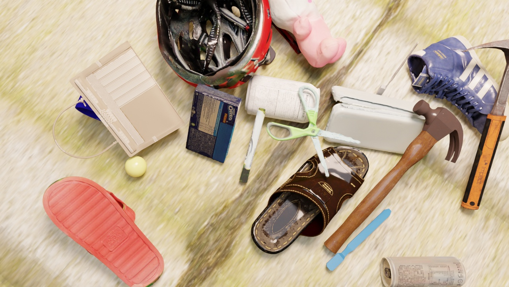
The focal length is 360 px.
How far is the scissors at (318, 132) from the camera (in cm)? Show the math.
Opposite edges: (299, 87), (359, 143)
Actual size across the view ≈ 14.8 cm
Size in the image = √((359 − 299)² + (143 − 87)²) = 82 px
Depth = focal length × actual size ÷ size in the image = 360 × 14.8 ÷ 82 = 65.0 cm
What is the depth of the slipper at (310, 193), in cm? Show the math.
Opposite edges: (359, 149), (260, 249)
Actual size across the view ≈ 25.8 cm
Size in the image = √((359 − 260)² + (249 − 149)²) = 141 px
Depth = focal length × actual size ÷ size in the image = 360 × 25.8 ÷ 141 = 65.9 cm
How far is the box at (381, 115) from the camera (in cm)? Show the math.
Opposite edges: (330, 113), (422, 129)
Actual size across the view ≈ 18.5 cm
Size in the image = √((422 − 330)² + (129 − 113)²) = 93 px
Depth = focal length × actual size ÷ size in the image = 360 × 18.5 ÷ 93 = 71.6 cm
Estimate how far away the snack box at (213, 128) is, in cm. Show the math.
Opposite edges: (219, 90), (202, 155)
Actual size across the view ≈ 12.2 cm
Size in the image = √((219 − 202)² + (155 − 90)²) = 67 px
Depth = focal length × actual size ÷ size in the image = 360 × 12.2 ÷ 67 = 65.6 cm
